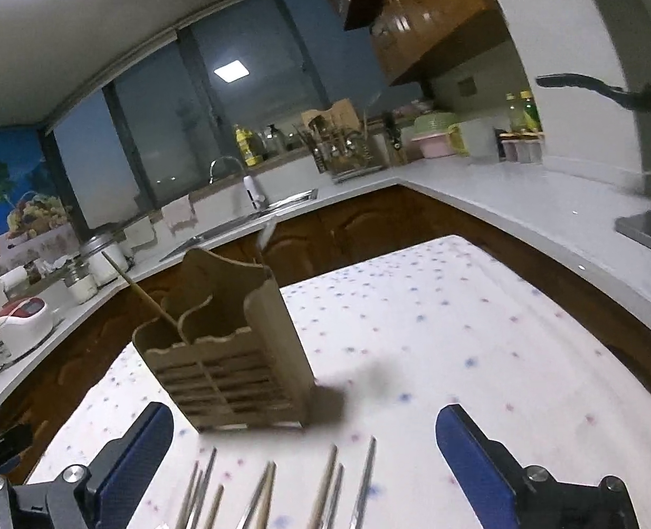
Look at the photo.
**Question:** Give me the depth of the spot at column 301, row 303. In feet, please.
**Answer:** 1.8 feet

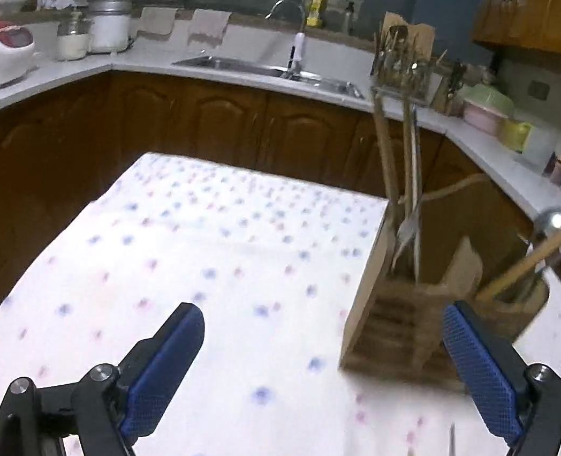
**Question:** Give me the depth of the spot at column 188, row 388. In feet, please.
**Answer:** 0.8 feet

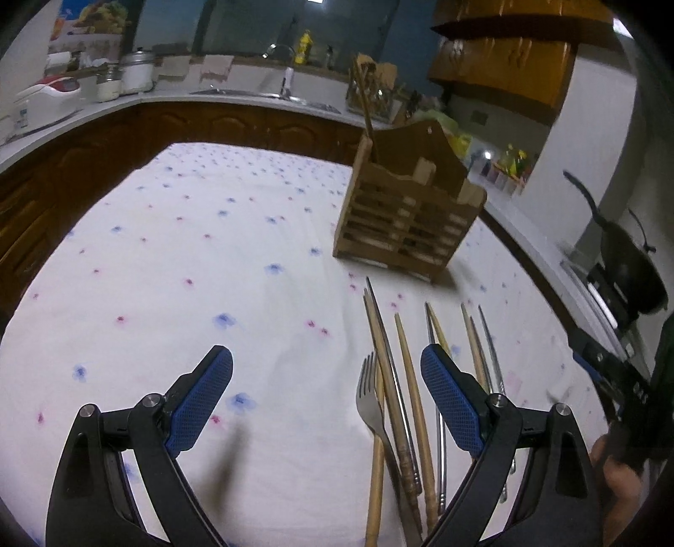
**Question:** Give me the depth of the spot at column 327, row 178. In feet, please.
**Answer:** 1.6 feet

